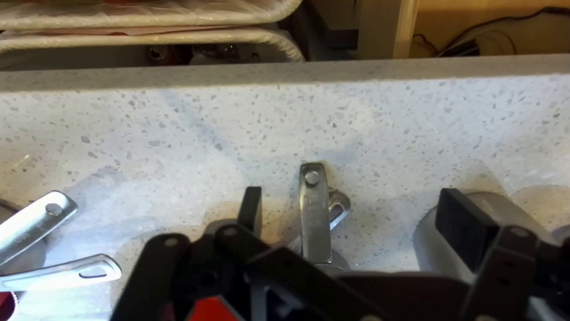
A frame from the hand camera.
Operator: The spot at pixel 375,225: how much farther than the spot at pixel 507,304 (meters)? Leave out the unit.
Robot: 0.167
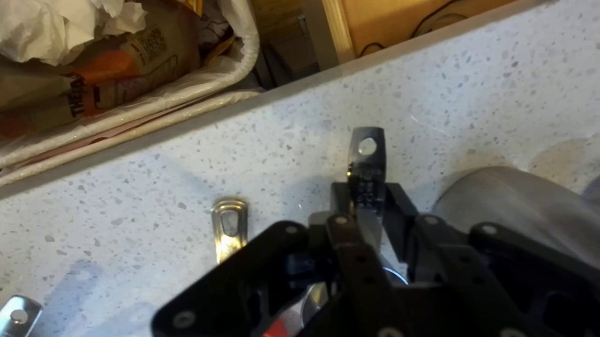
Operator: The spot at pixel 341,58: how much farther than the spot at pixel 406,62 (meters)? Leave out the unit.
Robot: 0.060
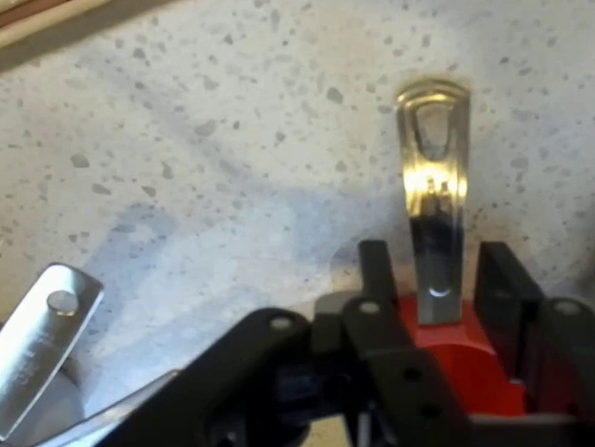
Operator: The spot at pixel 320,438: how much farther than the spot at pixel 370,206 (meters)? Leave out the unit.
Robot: 0.073
